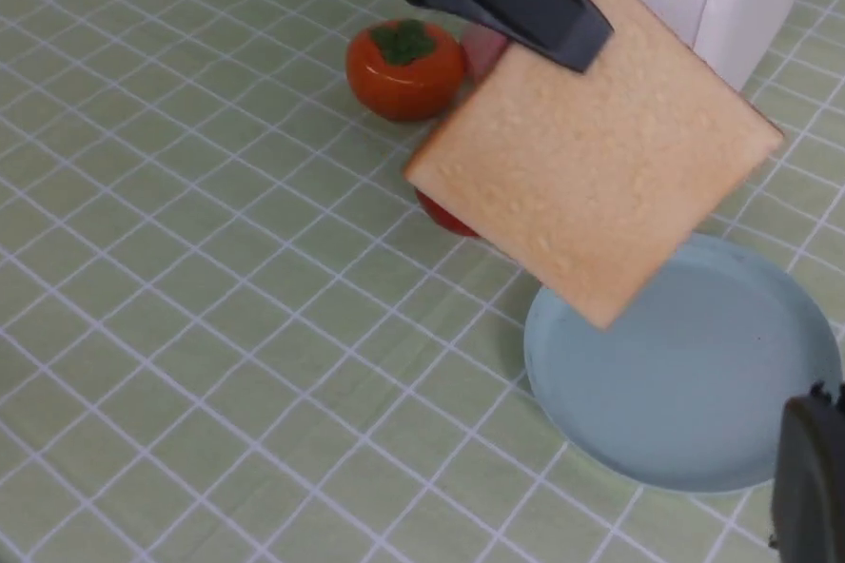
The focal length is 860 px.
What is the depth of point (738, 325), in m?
0.55
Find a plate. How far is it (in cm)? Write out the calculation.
Location: (662, 389)
Edge pixels: (552, 421), (828, 323)
Size in the image = sqrt((828 - 552)**2 + (421 - 323)**2) = 293 px
Actual size ~ 18.2 cm
Depth = focal length * actual size / size in the image = 860 * 18.2 / 293 = 53.4 cm
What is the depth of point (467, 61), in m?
0.67
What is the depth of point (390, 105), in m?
0.66
